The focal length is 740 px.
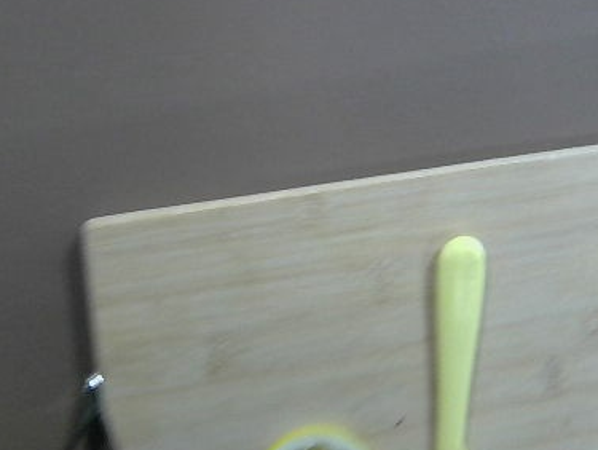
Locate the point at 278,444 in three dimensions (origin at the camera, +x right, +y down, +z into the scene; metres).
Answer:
(-0.009, 0.095, 0.330)

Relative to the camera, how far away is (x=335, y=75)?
336 millimetres

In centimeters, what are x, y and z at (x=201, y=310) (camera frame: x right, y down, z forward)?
(-4.2, 3.6, 31.8)

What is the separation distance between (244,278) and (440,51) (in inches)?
5.50

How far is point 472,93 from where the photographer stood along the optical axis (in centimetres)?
35.1

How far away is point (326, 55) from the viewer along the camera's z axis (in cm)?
33.4

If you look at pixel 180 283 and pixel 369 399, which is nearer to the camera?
pixel 180 283

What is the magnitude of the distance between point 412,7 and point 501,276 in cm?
13.1

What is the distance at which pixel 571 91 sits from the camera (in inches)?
14.24

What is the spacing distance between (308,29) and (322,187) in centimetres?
7.2

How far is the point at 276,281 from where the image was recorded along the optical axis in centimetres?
32.4

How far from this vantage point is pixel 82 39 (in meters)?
0.310

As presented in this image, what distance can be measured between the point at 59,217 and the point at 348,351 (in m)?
0.139

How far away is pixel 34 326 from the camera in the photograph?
317 mm

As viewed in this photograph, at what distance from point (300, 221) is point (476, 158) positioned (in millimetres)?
93

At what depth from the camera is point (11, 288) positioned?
314mm

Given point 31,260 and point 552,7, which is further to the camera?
point 552,7

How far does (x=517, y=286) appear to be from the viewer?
34.7cm

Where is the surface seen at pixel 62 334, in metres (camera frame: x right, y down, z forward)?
(-0.102, 0.047, 0.320)

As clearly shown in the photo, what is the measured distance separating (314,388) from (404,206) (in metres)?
0.089
